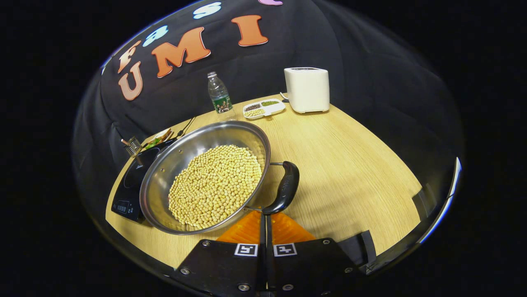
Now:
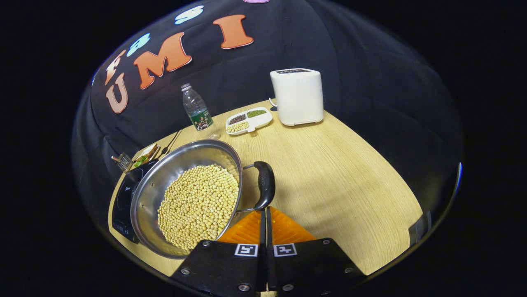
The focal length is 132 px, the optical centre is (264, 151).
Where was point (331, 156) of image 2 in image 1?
[336, 135]
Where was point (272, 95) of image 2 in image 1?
[284, 90]
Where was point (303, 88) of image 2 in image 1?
[313, 84]
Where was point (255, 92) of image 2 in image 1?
[268, 87]
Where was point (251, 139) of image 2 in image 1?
[267, 122]
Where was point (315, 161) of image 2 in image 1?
[323, 138]
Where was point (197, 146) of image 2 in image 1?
[223, 126]
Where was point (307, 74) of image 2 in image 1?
[317, 72]
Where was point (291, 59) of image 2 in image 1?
[301, 58]
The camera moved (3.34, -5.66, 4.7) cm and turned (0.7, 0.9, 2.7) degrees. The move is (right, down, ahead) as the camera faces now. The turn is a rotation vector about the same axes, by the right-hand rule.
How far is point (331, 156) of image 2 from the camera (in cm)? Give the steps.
In image 1: (336, 135)
Lens distortion: too large to triangulate
Estimated depth ≈ 22.9 cm
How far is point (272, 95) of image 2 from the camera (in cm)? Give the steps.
In image 1: (284, 90)
Lens distortion: too large to triangulate
Estimated depth ≈ 62.7 cm
